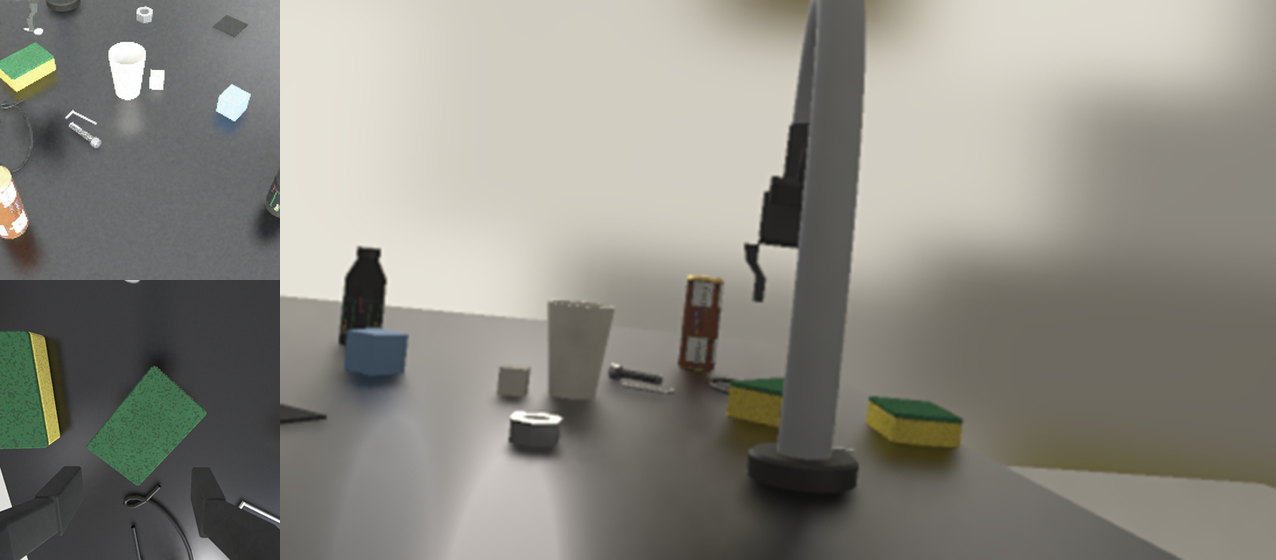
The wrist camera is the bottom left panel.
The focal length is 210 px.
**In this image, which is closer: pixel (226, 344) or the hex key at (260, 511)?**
pixel (226, 344)

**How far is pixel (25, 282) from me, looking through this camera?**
8.3 inches

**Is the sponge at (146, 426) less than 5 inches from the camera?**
no

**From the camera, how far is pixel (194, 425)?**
7.6 inches

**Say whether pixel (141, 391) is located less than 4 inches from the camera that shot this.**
no

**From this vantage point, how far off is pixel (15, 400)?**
8.2 inches

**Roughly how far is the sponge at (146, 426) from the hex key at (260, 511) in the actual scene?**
7.4 inches

